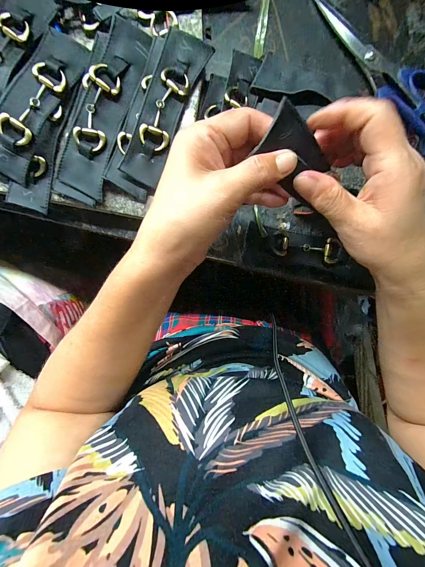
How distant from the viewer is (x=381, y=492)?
0.16 meters

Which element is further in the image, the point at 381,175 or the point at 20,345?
the point at 20,345

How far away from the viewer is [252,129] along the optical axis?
16.1 cm

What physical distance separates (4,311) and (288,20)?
453mm

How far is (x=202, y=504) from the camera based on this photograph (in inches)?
6.09

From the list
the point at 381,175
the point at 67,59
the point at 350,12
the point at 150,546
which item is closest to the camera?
the point at 150,546

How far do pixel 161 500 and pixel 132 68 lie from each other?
33.8cm

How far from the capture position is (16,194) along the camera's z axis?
22.9 cm

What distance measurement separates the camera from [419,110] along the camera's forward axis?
0.789ft

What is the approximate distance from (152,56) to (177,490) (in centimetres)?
34.5

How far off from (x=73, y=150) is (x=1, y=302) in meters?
0.21

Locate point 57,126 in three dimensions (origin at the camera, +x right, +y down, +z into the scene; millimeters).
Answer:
(-142, -143, 228)

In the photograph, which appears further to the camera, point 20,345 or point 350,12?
point 20,345

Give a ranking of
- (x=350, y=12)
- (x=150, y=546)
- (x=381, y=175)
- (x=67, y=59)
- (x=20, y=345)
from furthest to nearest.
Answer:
(x=20, y=345)
(x=350, y=12)
(x=67, y=59)
(x=381, y=175)
(x=150, y=546)

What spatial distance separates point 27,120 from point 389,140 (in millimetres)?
277

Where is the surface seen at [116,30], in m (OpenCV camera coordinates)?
(-0.082, -0.217, 0.213)

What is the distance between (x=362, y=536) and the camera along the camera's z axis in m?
0.15

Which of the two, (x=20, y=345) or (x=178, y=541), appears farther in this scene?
(x=20, y=345)

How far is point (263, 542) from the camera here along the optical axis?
0.424ft

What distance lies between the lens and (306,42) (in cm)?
25.0

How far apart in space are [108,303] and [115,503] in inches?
4.91

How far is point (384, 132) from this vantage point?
150 millimetres

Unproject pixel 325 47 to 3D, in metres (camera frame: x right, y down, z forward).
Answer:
(0.114, -0.237, 0.251)
